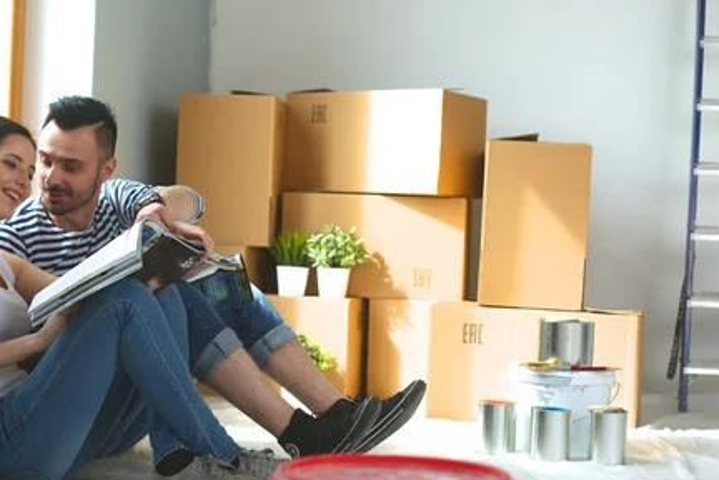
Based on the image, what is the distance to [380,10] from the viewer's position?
4.46 metres

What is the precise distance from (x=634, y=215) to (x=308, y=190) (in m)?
1.21

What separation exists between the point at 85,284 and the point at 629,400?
2.06 m

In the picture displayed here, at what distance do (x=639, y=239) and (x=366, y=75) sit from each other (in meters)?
1.15

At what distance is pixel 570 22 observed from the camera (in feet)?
14.4

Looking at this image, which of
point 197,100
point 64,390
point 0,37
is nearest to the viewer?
point 64,390

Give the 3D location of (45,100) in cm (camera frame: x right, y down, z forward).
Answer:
(-84, -37, 324)

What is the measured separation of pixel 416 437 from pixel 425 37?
1.75 m

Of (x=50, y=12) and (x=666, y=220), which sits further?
(x=666, y=220)

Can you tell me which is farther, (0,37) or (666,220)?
(666,220)

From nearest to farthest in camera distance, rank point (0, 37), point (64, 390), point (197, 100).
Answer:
point (64, 390) → point (0, 37) → point (197, 100)

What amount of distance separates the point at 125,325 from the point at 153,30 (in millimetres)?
1988

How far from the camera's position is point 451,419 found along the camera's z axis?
364cm

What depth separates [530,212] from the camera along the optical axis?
372 cm

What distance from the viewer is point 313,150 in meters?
3.98

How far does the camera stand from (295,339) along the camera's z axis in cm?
261

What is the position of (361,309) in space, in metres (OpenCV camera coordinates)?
(0.01, 0.22, 3.87)

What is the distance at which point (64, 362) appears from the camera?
1.99m

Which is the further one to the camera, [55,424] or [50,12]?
[50,12]

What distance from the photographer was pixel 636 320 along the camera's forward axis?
3.61 metres

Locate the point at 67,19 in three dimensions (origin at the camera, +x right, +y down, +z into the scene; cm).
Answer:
(-79, -59, 326)

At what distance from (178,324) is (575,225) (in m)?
1.79

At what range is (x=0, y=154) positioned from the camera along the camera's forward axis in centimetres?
221
